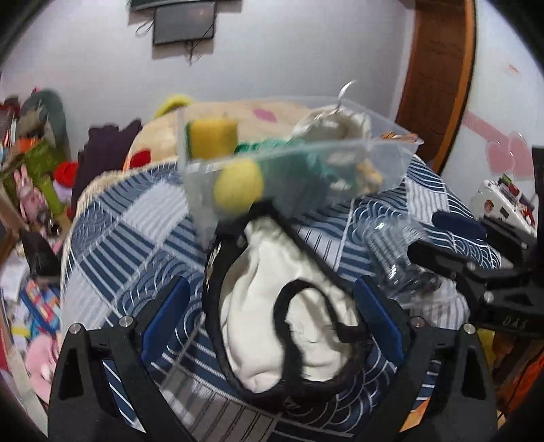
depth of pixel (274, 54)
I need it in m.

About 1.154m from the camera.

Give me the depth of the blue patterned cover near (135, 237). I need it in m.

The blue patterned cover near (135, 237) sits about 0.173m away.

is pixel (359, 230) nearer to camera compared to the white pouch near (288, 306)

no

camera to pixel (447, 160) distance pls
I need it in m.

Looks like 0.958m.

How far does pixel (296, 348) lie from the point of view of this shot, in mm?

Estimated at 101mm.

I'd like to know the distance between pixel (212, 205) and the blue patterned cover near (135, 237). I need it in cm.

Somewhere around 9.9cm.

